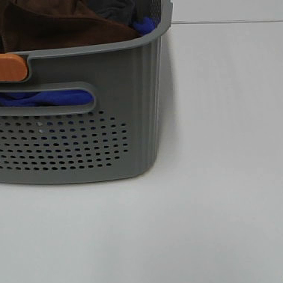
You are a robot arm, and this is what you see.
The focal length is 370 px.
- Give the lateral move that would center the gripper on the large dark brown terry-cloth towel at pixel (57, 21). I need it in m. Number only. Positive means right.
= -0.101
- Determine how far the end effector tips are from the blue cloth at pixel (42, 98). I need it in m. Number only.
= 0.307
- The large dark brown terry-cloth towel at pixel (57, 21): how far in front of the fingers, along the direction the hand points (m)? Number only.
= 0.403
- Which way, up or down in its own camera frame, should the end effector shift to point directly at the large dark brown terry-cloth towel at pixel (57, 21)?
= up
